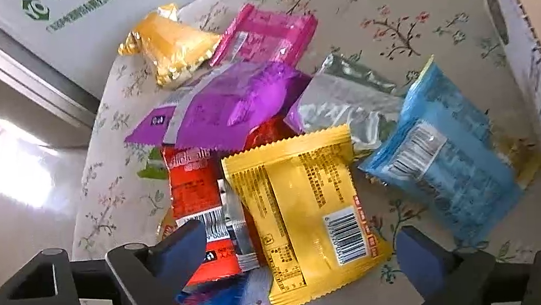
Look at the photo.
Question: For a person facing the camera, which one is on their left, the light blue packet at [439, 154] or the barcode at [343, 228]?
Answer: the light blue packet

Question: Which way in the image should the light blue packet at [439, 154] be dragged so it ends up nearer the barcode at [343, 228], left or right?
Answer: left

